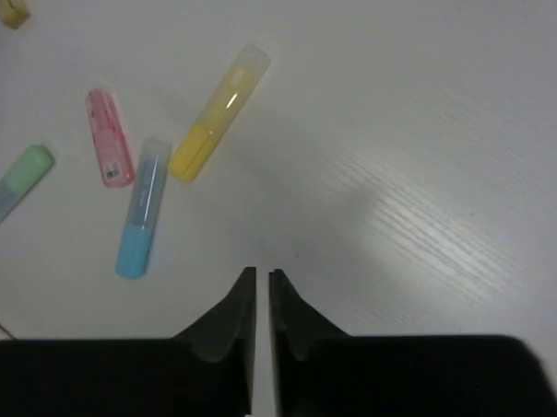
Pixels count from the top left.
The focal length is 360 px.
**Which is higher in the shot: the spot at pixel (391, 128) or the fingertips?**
the spot at pixel (391, 128)

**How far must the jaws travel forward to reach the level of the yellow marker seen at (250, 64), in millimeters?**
191 millimeters

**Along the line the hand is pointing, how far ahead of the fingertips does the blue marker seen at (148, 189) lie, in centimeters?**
13.5 centimeters

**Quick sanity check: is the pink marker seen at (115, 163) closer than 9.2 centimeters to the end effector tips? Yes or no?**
no

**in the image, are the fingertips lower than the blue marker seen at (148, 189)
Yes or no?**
yes

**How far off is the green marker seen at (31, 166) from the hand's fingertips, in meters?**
0.275 meters

